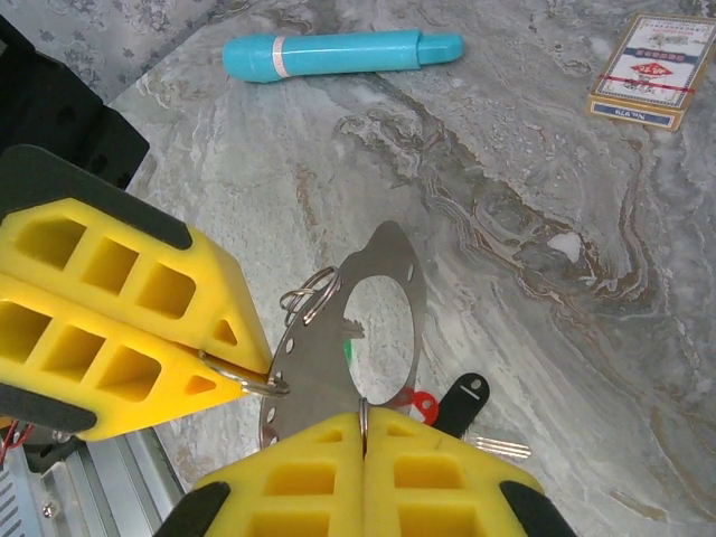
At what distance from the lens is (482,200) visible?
1.030 feet

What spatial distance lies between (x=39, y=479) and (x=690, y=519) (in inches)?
16.30

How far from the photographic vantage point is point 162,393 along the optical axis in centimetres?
9.6

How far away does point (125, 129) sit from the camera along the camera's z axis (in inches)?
5.44

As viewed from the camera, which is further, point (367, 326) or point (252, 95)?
point (252, 95)

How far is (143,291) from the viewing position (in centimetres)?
9.5

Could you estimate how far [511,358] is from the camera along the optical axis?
0.260m

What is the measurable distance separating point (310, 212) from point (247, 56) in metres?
0.186

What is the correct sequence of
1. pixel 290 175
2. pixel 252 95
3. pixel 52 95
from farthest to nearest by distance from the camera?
pixel 252 95 → pixel 290 175 → pixel 52 95

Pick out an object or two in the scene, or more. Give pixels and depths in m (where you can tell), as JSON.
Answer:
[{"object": "keyring", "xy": [300, 355]}, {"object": "black key", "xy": [464, 397], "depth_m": 0.256}, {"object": "red key", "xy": [423, 401], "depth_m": 0.263}]

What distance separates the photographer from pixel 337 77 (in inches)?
16.75

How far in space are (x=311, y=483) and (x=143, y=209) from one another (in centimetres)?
6.6

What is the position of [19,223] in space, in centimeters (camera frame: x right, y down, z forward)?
(-6.8, -0.9, 8.7)

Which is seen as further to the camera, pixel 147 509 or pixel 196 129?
pixel 196 129

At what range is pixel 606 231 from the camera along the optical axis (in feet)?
0.907

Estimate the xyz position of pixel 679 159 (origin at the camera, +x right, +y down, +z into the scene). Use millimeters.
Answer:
(209, -72, 283)

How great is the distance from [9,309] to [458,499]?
9.3cm

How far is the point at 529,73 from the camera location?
0.354 meters
